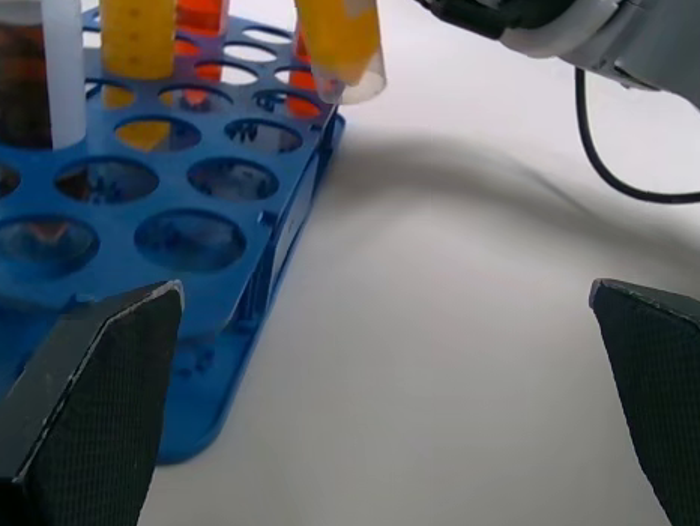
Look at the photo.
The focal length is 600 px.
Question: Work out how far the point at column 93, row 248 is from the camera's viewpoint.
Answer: Approximately 14.8 cm.

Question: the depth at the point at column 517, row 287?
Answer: Approximately 24.5 cm.

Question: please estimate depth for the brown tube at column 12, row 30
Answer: Approximately 15.5 cm.

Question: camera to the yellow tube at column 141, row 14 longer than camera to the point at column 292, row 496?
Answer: Yes.

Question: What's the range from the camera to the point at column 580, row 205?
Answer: Approximately 31.9 cm.

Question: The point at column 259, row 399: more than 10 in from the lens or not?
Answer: No.

